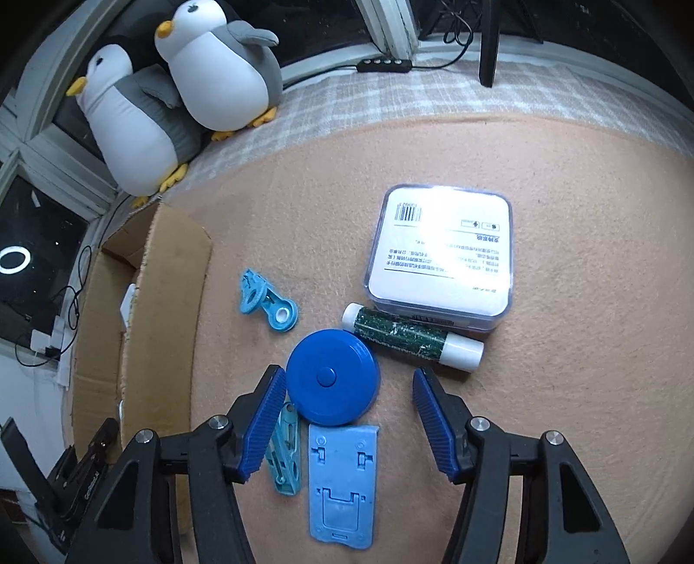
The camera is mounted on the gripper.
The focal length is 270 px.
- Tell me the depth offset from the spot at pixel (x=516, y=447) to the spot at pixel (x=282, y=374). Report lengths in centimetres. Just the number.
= 4.9
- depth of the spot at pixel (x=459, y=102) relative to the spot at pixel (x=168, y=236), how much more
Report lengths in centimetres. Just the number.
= 2.4
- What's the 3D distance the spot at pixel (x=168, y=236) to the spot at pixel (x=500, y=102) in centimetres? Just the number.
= 30.0
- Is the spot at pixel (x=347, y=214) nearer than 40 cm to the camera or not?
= yes
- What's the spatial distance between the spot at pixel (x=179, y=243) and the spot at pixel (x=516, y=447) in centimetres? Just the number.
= 22.6
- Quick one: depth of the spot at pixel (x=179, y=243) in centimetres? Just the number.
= 16.8
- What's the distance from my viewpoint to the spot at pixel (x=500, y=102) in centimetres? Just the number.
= 16.5
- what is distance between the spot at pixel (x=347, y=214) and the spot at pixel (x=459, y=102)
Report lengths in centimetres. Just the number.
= 16.0
